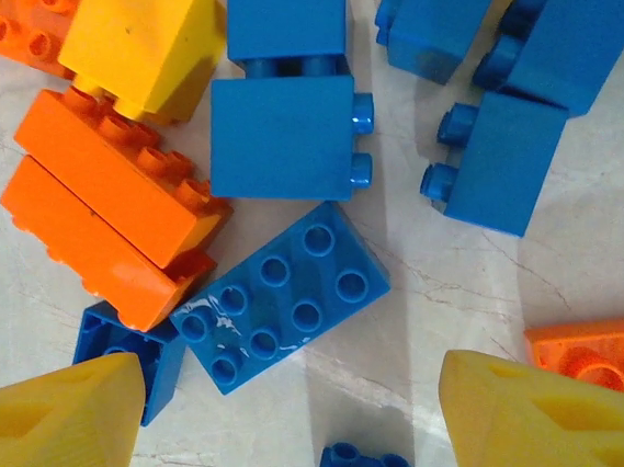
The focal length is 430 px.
If the yellow lego @ <146, 40> had been mistakenly moved to exactly where the blue lego @ <428, 21> is, which way would it need to go back in the image, right or left?
Answer:
left
Which direction, right or left, would you tug the yellow lego @ <146, 40> to get it nearer the middle of the image?
Answer:
right
If pixels are streamed from the bottom row upward, does the blue lego @ <428, 21> arrive before the blue brick @ <316, 273>?
Answer:
no
If a tool must reach the blue brick @ <316, 273> from the side not facing the blue lego @ <428, 21>, is that left or right, from the camera's view?
Answer:
left
